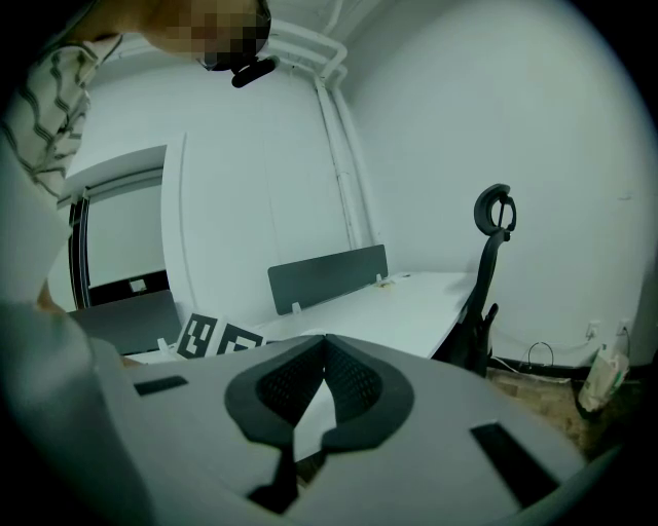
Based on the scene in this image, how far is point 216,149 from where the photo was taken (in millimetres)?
667

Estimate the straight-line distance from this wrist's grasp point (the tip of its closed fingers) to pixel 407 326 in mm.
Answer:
462

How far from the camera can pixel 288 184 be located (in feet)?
2.922

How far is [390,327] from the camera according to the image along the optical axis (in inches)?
18.55

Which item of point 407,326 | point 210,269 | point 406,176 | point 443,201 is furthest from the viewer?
point 406,176

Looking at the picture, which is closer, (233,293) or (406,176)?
(233,293)

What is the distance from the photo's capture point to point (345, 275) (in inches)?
35.58

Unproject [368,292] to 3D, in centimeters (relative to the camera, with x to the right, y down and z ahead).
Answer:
(24.7, 17.7, 87.6)

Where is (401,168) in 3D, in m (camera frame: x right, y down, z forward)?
(0.560, -0.690, 0.990)

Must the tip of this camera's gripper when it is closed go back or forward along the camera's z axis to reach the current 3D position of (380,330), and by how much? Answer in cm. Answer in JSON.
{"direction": "forward", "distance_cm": 36.2}

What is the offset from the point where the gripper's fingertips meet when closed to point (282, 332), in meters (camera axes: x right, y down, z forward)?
(-0.165, 0.226, 0.467)

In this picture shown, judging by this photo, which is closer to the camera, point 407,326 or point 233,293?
point 407,326

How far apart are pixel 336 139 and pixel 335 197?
0.504m

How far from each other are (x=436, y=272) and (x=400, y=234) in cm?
38.3

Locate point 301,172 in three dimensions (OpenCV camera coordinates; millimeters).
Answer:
(-159, -594, 941)

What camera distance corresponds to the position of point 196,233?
63.1 cm

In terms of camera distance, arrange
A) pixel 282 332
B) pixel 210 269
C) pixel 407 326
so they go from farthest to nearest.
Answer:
1. pixel 210 269
2. pixel 282 332
3. pixel 407 326

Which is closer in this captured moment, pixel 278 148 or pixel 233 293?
pixel 233 293

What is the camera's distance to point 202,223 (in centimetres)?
64.5

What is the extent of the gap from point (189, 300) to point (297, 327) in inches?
21.24

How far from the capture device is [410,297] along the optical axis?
0.667m

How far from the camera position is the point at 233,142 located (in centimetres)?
71.6

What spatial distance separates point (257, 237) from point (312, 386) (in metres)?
0.819

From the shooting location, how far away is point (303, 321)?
25.69 inches

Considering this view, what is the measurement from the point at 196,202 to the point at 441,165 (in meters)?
1.447

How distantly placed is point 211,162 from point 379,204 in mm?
1199

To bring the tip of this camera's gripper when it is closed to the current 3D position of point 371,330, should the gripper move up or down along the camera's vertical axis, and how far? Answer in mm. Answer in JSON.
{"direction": "down", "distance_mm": 174}
